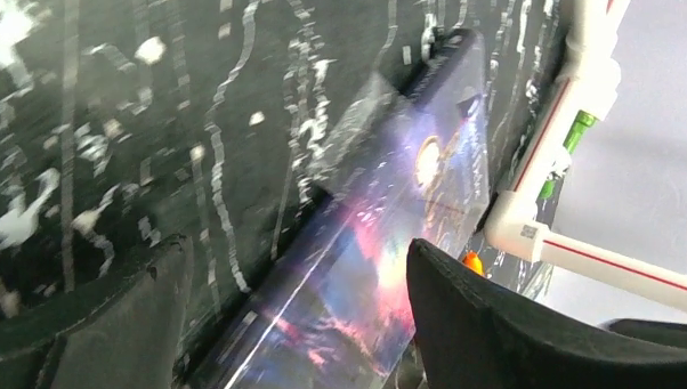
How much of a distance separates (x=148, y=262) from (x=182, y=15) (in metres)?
0.07

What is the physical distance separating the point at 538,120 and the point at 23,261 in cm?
46.2

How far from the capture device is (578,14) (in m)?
0.44

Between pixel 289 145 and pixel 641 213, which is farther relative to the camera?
pixel 641 213

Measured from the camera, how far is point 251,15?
0.504 ft

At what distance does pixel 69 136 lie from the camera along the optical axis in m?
0.12

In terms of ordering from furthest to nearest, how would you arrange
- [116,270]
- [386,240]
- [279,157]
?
1. [386,240]
2. [279,157]
3. [116,270]

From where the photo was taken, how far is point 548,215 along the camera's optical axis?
710mm

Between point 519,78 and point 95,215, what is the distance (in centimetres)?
35.4

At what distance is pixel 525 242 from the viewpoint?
42.6 centimetres

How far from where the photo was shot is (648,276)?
15.18 inches

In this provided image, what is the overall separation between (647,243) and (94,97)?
781mm

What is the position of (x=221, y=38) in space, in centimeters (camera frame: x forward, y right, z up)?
(14.7, -3.7, 4.8)

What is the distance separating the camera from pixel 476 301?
0.09 metres

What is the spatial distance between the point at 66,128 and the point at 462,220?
26.3 centimetres

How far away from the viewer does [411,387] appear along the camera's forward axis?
16.83 inches

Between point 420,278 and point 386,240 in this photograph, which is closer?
point 420,278

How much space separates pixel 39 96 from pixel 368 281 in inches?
6.54

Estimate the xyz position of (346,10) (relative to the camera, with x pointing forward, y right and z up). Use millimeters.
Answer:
(193, 1, 72)

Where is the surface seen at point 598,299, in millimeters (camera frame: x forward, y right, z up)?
(812, 402, -166)

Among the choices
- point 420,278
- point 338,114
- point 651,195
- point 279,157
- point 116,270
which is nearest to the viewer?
point 116,270

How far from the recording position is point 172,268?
124 mm

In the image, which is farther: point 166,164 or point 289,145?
point 289,145
